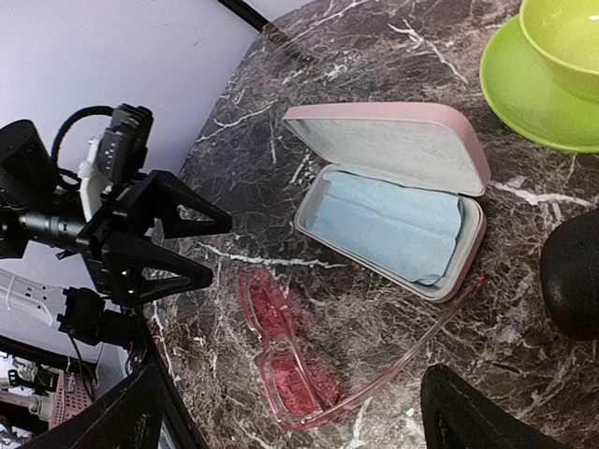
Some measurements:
What gripper opening do I need for the light blue cloth at pixel (x=400, y=228) in cm? I'd estimate 5.9 cm.
From where this photo was taken, how far away is the pink case at pixel (x=421, y=145) in cm? It's 18.8 cm away.
Tell me the distance between the light blue cloth at pixel (x=400, y=228) and the pink case at pixel (x=421, y=145). Answer in cm. Around 6.3 cm.
